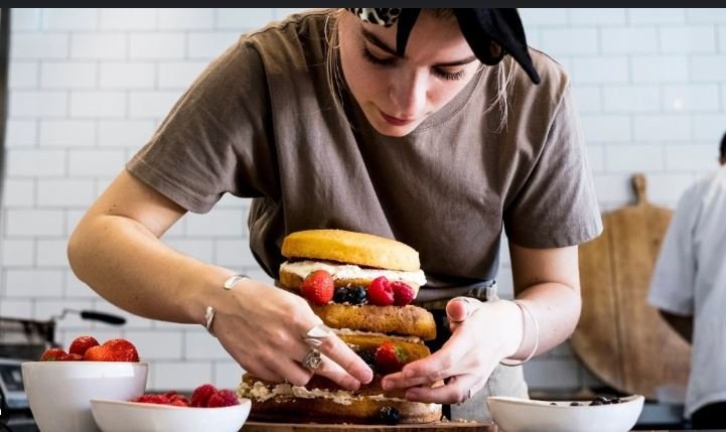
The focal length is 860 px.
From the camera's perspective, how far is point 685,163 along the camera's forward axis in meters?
3.30

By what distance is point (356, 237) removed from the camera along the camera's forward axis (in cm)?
134

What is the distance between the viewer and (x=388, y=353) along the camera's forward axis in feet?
4.23

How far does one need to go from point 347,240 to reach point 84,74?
7.51 feet

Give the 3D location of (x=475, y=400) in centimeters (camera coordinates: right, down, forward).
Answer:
(21, 34, 158)

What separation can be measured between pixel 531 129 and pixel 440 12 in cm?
43

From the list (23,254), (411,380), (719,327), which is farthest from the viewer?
(23,254)

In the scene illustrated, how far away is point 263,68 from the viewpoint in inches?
54.6

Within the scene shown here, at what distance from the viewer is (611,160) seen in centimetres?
327

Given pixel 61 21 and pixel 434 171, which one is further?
pixel 61 21

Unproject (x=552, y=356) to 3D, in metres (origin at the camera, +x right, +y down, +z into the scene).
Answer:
(0.69, 0.52, 3.14)

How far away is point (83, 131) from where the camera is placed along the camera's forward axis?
3.25m

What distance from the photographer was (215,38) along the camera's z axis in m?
3.30

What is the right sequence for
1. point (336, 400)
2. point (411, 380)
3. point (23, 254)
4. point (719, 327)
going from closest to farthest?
point (411, 380), point (336, 400), point (719, 327), point (23, 254)

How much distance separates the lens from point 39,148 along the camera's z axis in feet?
10.7

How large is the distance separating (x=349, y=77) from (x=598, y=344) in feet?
6.99

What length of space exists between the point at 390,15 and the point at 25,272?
252 cm

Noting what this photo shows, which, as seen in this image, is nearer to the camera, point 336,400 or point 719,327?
point 336,400

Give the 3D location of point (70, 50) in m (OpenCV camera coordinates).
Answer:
(-1.12, -0.63, 3.29)

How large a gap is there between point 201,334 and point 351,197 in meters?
1.85

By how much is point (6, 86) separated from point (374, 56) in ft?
8.29

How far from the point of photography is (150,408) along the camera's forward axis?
89cm

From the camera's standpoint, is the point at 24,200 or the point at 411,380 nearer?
the point at 411,380
